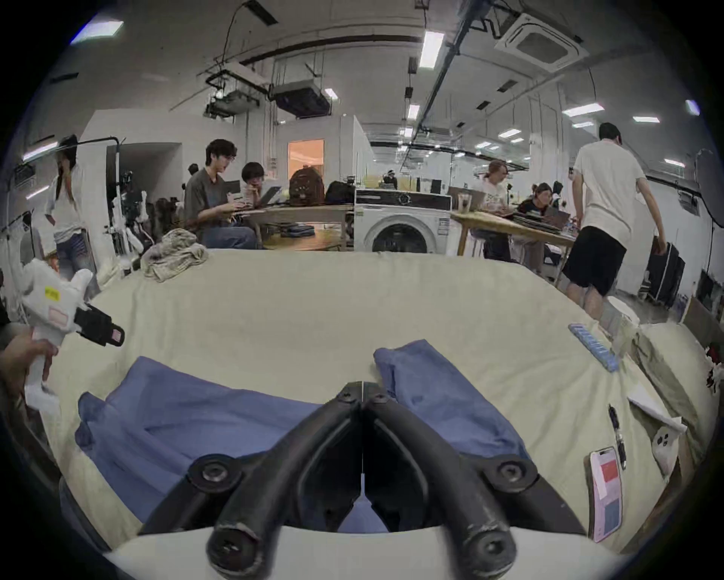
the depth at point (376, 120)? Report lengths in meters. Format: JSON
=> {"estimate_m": 5.714}
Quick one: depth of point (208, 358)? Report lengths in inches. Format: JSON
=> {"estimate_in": 12.3}
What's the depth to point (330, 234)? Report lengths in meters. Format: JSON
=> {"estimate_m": 1.902}
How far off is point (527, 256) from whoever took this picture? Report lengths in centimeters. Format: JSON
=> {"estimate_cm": 175.8}
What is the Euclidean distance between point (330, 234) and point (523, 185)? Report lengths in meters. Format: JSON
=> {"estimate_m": 6.292}
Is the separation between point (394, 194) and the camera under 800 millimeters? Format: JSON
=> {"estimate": false}
